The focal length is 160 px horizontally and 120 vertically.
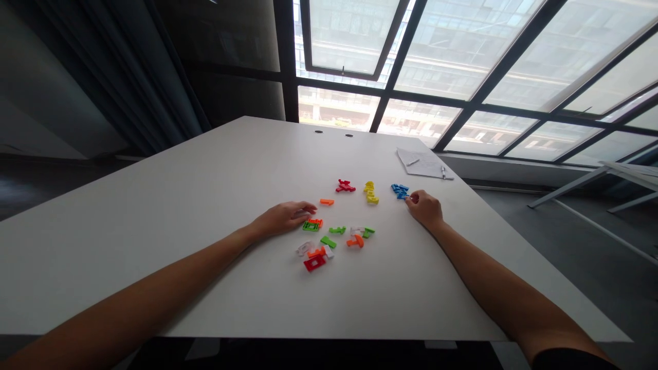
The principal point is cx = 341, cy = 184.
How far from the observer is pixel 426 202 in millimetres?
442

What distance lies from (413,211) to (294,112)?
5.395 ft

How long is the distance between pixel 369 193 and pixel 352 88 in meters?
1.37

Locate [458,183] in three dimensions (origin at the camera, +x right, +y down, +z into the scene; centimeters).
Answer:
(50.5, -0.7, 69.6)

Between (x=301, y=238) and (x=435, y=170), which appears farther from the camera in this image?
(x=435, y=170)

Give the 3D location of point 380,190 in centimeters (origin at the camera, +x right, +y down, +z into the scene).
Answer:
(13.8, 2.7, 58.6)

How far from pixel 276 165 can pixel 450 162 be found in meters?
2.02

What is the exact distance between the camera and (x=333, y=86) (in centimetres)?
131.4

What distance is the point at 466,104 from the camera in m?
1.51

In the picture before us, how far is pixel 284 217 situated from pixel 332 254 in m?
0.15

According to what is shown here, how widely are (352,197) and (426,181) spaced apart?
0.37 m

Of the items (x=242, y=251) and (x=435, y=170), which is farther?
(x=435, y=170)

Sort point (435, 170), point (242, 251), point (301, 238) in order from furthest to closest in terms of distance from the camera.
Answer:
point (435, 170), point (301, 238), point (242, 251)

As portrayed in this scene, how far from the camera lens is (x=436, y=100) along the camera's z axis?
143.1cm

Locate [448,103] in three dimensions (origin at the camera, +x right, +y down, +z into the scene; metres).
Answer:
(0.980, -1.001, 1.481)

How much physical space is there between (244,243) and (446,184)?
0.75m

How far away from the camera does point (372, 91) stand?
1345 millimetres

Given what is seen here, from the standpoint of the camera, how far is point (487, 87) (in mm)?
1419

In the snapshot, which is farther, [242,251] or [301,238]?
[301,238]

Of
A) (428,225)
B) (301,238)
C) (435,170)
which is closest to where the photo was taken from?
(301,238)

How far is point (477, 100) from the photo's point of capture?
1499 millimetres

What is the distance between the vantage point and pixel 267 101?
1.55 metres

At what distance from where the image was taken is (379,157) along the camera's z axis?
80.9 cm
